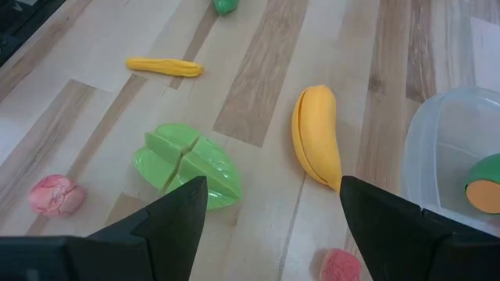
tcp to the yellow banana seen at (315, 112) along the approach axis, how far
About 0.11 meters along the axis.
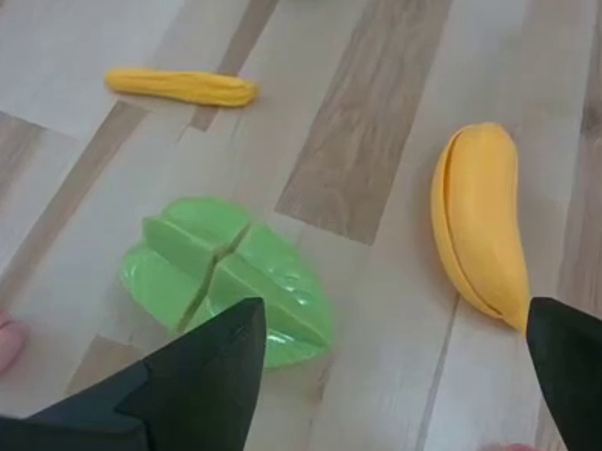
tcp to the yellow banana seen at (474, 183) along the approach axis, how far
About 0.11 meters along the axis.
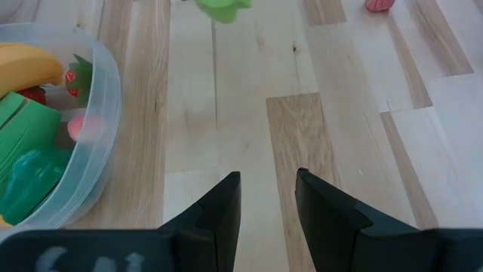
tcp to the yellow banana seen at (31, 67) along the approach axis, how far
About 0.09 meters along the axis.
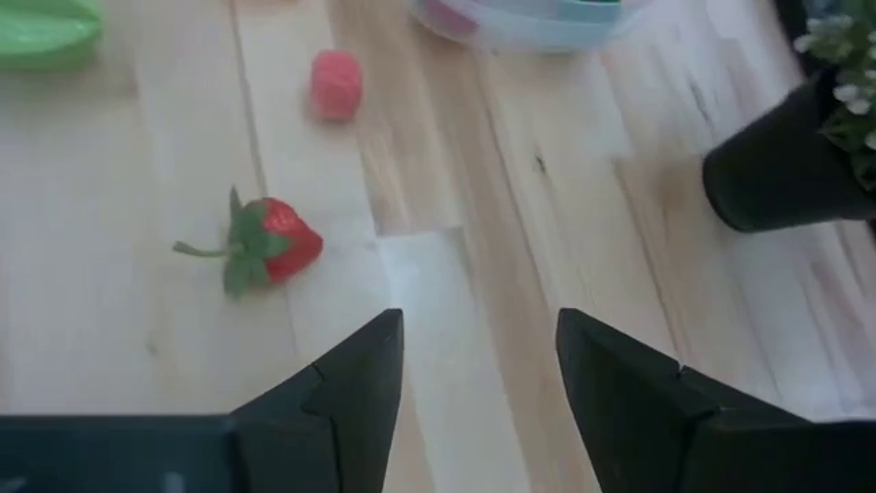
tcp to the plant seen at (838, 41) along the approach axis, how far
About 0.11 meters along the axis.
